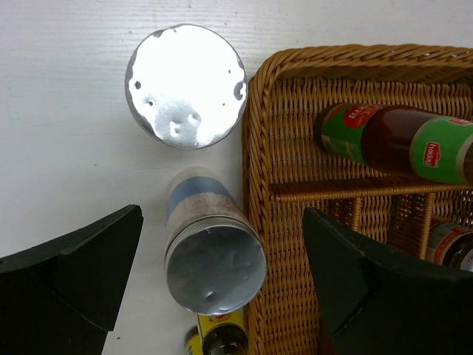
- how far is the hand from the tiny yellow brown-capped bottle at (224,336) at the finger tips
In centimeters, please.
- 12.1 cm in a straight line.
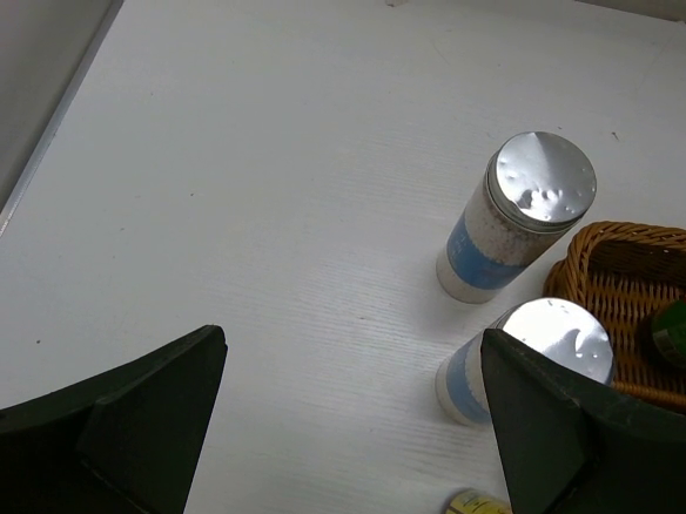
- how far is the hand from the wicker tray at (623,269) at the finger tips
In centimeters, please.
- 31.5 cm in a straight line.
